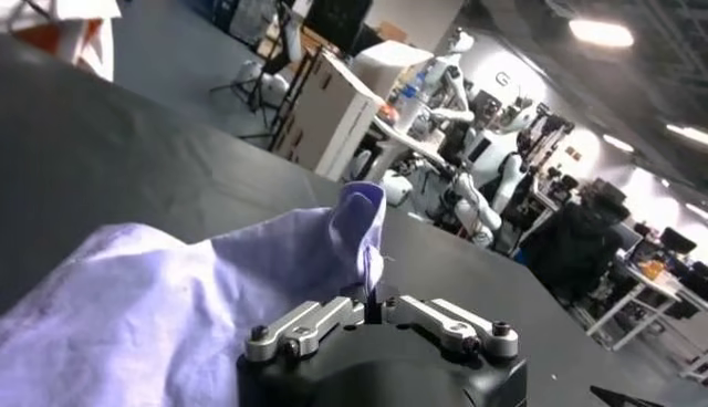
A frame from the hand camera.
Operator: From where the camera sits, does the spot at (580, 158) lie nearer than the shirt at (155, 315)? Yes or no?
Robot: no
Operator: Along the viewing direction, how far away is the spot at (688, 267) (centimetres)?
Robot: 361.6
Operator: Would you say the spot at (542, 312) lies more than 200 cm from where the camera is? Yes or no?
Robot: no
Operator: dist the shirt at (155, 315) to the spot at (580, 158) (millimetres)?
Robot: 6825
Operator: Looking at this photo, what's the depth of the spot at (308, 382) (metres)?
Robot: 0.140
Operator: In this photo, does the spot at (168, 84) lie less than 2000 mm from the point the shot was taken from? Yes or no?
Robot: no
